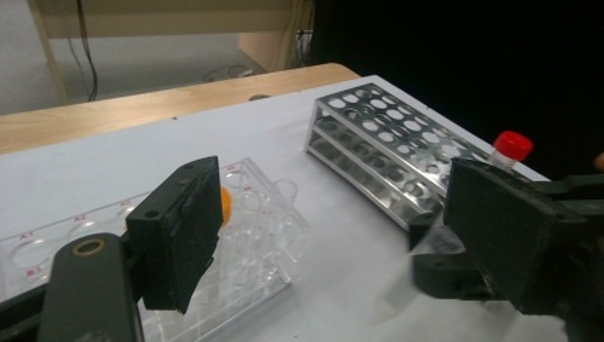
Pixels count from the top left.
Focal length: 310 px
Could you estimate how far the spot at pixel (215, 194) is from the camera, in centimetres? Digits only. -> 8.6
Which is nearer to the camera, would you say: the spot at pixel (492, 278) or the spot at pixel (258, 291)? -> spot at pixel (492, 278)
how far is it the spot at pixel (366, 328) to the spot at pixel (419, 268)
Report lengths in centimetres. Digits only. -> 12.6
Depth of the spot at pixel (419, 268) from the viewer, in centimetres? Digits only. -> 13.4
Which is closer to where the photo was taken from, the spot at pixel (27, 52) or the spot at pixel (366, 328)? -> spot at pixel (366, 328)
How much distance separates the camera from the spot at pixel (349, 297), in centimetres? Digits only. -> 25.0
